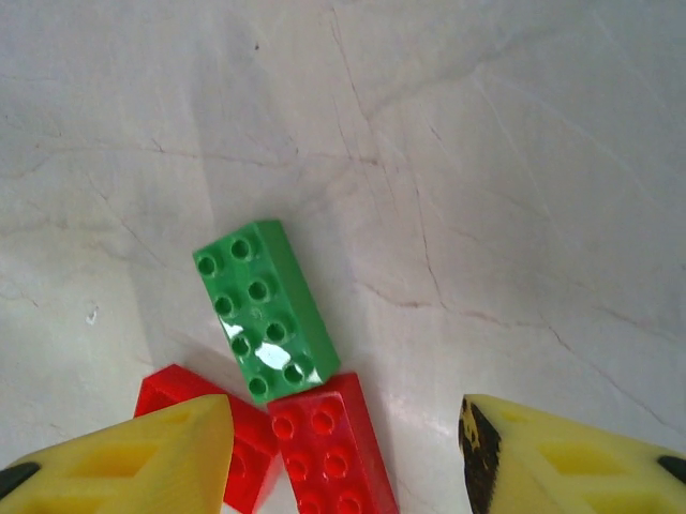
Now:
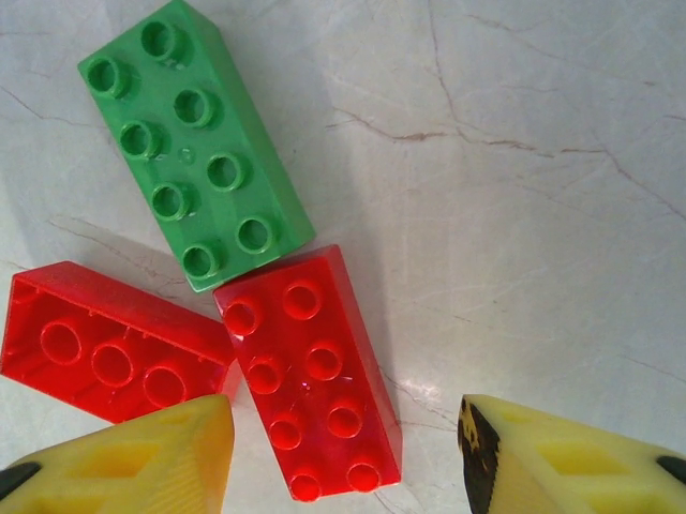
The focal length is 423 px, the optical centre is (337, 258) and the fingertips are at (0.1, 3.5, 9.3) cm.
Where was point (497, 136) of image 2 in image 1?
[469, 309]
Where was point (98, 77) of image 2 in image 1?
[203, 266]
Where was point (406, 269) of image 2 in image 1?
[404, 395]
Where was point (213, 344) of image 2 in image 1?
[264, 439]
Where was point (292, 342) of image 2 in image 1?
[316, 448]
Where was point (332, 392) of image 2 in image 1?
[341, 486]
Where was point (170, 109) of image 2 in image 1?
[246, 290]
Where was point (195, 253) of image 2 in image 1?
[256, 381]
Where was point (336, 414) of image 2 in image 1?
[343, 502]
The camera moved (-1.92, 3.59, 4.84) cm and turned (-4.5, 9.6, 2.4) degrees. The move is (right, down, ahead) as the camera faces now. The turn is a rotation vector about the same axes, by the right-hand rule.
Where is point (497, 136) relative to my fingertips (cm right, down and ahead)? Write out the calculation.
In image 1: (469, 309)
Lens distortion: small
Corrected for the turn = (469, 309) rotated by (4.5, -9.6, -2.4) degrees = (395, 270)
Parallax in y = 270 − 136 = 134 px
Pixels from centre = 270 − 258 = 12 px
Depth = (focal length × move down − pixels from centre × move ahead) / parallax = (423 × 3.59 − 12 × 4.84) / 134 = (1518.57 − 58.08) / 134 = 1460.49 / 134 = 10.9 cm
Right of the camera = (x − centre x) × depth / focal length = (497 − 337) × 10.9 / 423 = 4.1 cm
Down from the camera = (y − centre y) × depth / focal length = (136 − 258) × 10.9 / 423 = -3.1 cm
From the fingertips = (right, down, depth) − fingertips = (4.1, -3.1, 10.9) − (0.1, 3.5, 9.3) = (4.0, -6.6, 1.6) cm
Would closing now pinch that exact spot? no
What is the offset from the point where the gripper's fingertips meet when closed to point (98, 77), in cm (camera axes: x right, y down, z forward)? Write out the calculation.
In image 1: (203, 266)
Lens distortion: small
Corrected for the turn = (203, 266) rotated by (4.5, -9.6, -2.4) degrees = (119, 240)
Parallax in y = 240 − 77 = 163 px
Pixels from centre = 240 − 258 = -18 px
Depth = (focal length × move down − pixels from centre × move ahead) / parallax = (423 × 3.59 − (-18) × 4.84) / 163 = (1518.57 − (-87.12)) / 163 = 1605.69 / 163 = 9.9 cm
Right of the camera = (x − centre x) × depth / focal length = (98 − 337) × 9.9 / 423 = -5.6 cm
Down from the camera = (y − centre y) × depth / focal length = (77 − 258) × 9.9 / 423 = -4.2 cm
From the fingertips = (right, down, depth) − fingertips = (-5.6, -4.2, 9.9) − (0.1, 3.5, 9.3) = (-5.7, -7.7, 0.6) cm
Would closing now pinch that exact spot? no
